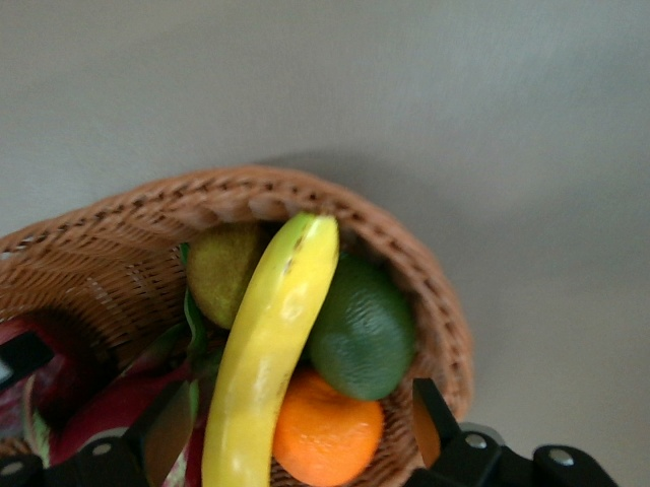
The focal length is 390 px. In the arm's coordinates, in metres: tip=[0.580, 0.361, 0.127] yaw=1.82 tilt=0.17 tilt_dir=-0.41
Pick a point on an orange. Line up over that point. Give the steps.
Orange: at (330, 437)
Spot straight below the gripper: (316, 332)
Gap right in the picture ≈ 0.007 m
Gap up in the picture ≈ -0.069 m
Picture right, in the arm's axes = (cos(yaw), sin(yaw)) = (cos(1.82), sin(1.82)) = (-0.247, 0.969)
Picture up, in the arm's axes = (-sin(yaw), cos(yaw)) = (-0.969, -0.247)
Move = gap right · picture right + gap up · picture up = 0.007 · (-0.247, 0.969) + (-0.069) · (-0.969, -0.247) = (0.065, 0.024) m
Goal = tip + move = (0.580, 0.361) + (0.065, 0.024) = (0.645, 0.385) m
Length of the move = √(0.065² + 0.024²) = 0.069 m
Already lined up (within 0.02 m)? 0.069 ≥ 0.02, so no
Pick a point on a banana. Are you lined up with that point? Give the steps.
Banana: at (270, 346)
Spot straight below the gripper: (316, 332)
Gap right in the picture ≈ -0.020 m
Gap up in the picture ≈ 0.001 m
Picture right, in the arm's axes = (cos(yaw), sin(yaw)) = (cos(1.82), sin(1.82)) = (-0.247, 0.969)
Picture up, in the arm's axes = (-sin(yaw), cos(yaw)) = (-0.969, -0.247)
Move = gap right · picture right + gap up · picture up = -0.020 · (-0.247, 0.969) + 0.001 · (-0.969, -0.247) = (0.004, -0.020) m
Goal = tip + move = (0.580, 0.361) + (0.004, -0.020) = (0.584, 0.341) m
Length of the move = √(0.004² + (-0.020)²) = 0.02040 m
Lined up (within 0.02 m)? 0.02040 ≥ 0.02, so no
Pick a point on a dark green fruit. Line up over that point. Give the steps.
Dark green fruit: at (361, 325)
Spot straight below the gripper: (316, 332)
Gap right in the picture ≈ 0.024 m
Gap up in the picture ≈ 0.006 m
Picture right, in the arm's axes = (cos(yaw), sin(yaw)) = (cos(1.82), sin(1.82)) = (-0.247, 0.969)
Picture up, in the arm's axes = (-sin(yaw), cos(yaw)) = (-0.969, -0.247)
Move = gap right · picture right + gap up · picture up = 0.024 · (-0.247, 0.969) + 0.006 · (-0.969, -0.247) = (-0.012, 0.022) m
Goal = tip + move = (0.580, 0.361) + (-0.012, 0.022) = (0.568, 0.383) m
Length of the move = √((-0.012)² + 0.022²) = 0.025 m
Already lined up (within 0.02 m)? 0.025 ≥ 0.02, so no
